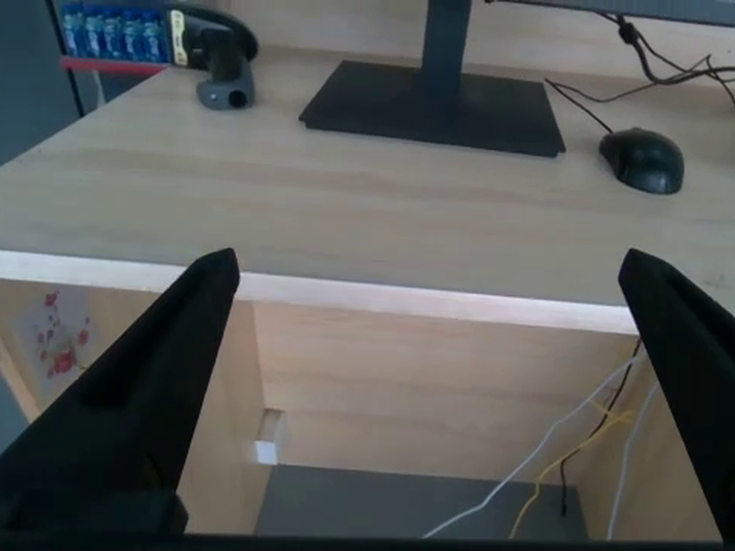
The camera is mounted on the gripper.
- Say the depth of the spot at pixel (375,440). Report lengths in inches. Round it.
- Maybe 45 in.
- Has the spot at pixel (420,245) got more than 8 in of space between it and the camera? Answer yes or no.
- yes
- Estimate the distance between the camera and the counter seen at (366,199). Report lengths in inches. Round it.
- Estimated at 13 in.
